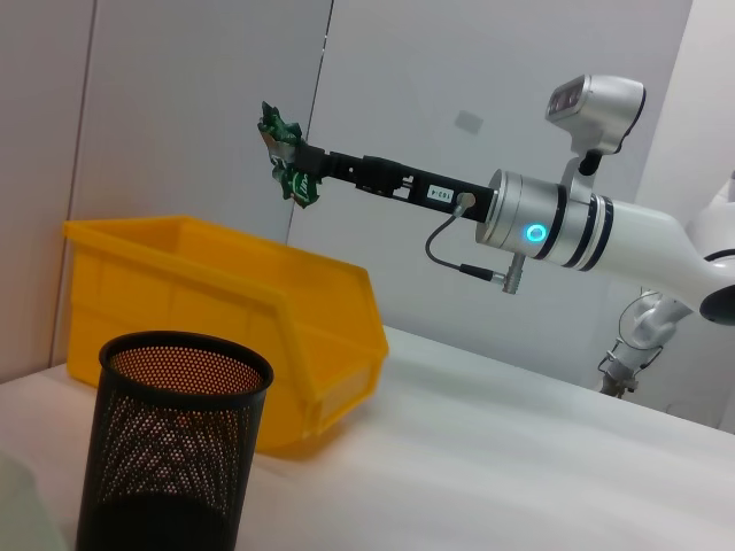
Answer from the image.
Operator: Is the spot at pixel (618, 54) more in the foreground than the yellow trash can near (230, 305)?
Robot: no
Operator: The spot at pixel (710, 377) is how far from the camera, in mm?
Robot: Maybe 2325 mm.
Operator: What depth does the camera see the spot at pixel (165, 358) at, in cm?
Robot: Estimated at 38.1 cm.
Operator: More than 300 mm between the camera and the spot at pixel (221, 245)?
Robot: yes
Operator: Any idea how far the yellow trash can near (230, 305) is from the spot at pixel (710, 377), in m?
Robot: Looks like 2.255 m.
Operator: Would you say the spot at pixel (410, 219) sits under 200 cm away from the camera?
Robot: yes
